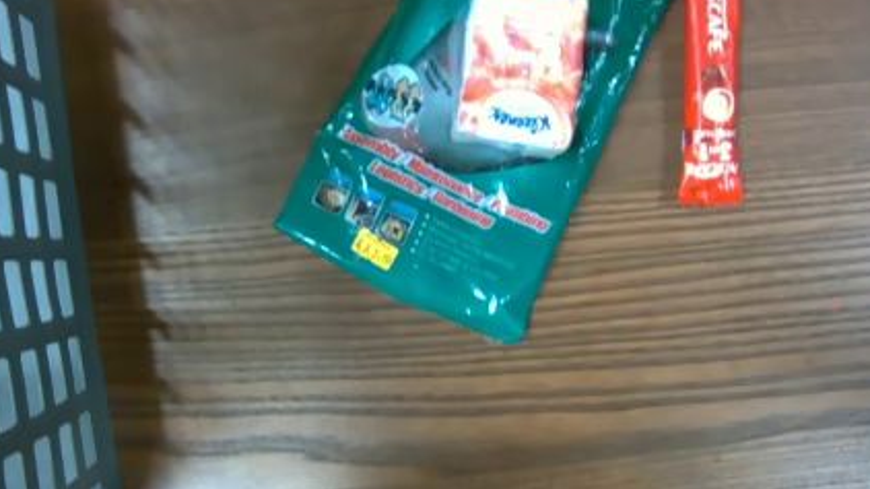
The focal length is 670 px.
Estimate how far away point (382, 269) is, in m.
0.34
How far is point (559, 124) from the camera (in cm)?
31.2
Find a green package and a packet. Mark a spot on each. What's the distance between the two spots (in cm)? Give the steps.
Green package: pixel (462, 137), depth ~ 32.0 cm
Packet: pixel (710, 182), depth ~ 34.4 cm
Gap in the image plane ~ 12.9 cm
Depth gap = 34.4 - 32.0 = 2.4 cm
Straight-line distance = sqrt(gap in the image plane**2 + depth gap**2) = sqrt(12.9**2 + 2.4**2) = 13.1 cm
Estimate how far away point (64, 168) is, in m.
0.33
